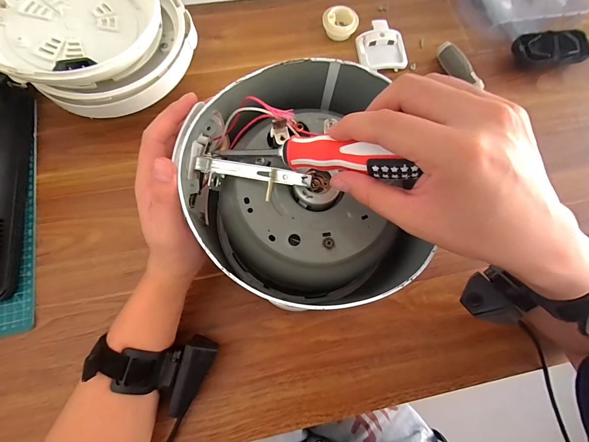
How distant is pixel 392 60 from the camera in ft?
1.52

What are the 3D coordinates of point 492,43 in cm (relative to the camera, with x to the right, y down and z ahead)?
(31.7, -28.5, 48.7)

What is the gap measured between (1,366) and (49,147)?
0.865ft

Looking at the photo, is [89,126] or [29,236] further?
[89,126]

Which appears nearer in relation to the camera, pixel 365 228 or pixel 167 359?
pixel 365 228

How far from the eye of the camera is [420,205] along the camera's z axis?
0.18 metres

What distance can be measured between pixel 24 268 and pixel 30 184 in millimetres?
108

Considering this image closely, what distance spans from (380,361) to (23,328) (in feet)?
1.30

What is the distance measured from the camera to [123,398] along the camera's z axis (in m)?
0.27

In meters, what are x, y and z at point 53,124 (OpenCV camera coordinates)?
(-0.326, -0.132, 0.416)

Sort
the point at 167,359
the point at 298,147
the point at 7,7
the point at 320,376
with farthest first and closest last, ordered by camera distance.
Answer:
the point at 7,7, the point at 320,376, the point at 167,359, the point at 298,147

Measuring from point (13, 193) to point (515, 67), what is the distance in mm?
728

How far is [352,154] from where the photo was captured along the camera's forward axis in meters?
0.20

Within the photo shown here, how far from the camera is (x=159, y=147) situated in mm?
249

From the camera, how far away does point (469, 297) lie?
256 millimetres

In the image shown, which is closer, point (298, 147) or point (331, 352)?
point (298, 147)

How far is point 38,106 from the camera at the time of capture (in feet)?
1.39

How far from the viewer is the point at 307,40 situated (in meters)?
0.48

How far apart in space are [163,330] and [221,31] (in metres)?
0.44

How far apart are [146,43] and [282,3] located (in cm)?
25.2

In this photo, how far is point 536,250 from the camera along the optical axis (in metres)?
0.18

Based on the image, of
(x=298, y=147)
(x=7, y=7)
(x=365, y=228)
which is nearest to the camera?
(x=298, y=147)

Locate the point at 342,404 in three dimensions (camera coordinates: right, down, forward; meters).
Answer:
(0.052, 0.196, 0.327)
